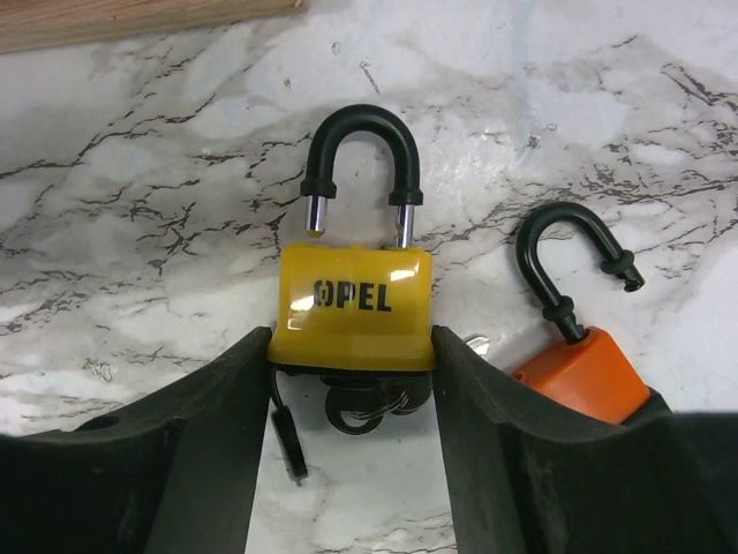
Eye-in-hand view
What is the distance between the camera and the key near (367, 409)? Tell me briefly. Answer: The key near (367, 409) lies at roughly 14.9cm from the camera.
Give the depth of the yellow padlock near (355, 305) relative to the camera. Tell me briefly. Answer: The range from the camera to the yellow padlock near (355, 305) is 12.7cm.
Looking at this photo, is the orange padlock near (579, 372) or point (439, 506) farther from where the picture was taken? Tell me briefly. Answer: Comparing the orange padlock near (579, 372) with point (439, 506), the object at greater depth is point (439, 506).
How far off is the orange padlock near (579, 372) from the key near (367, 409)? Tell me briefly. Answer: From the key near (367, 409) to the orange padlock near (579, 372) it is 6.8cm.
Please report the distance between the lens and point (92, 94). Tell me briefly. Answer: The z-distance from the camera to point (92, 94) is 14.3cm.
For this image, determine the depth of point (522, 353). Tell me briefly. Answer: The camera is separated from point (522, 353) by 15.8cm.
Give the depth of point (1, 214) relative to the camera. Tell me briefly. Answer: The estimated depth of point (1, 214) from the camera is 14.7cm.
So how far away from us is point (451, 293) in this picture? Tell me briefly. Answer: Looking through the camera, point (451, 293) is about 15.4cm away.
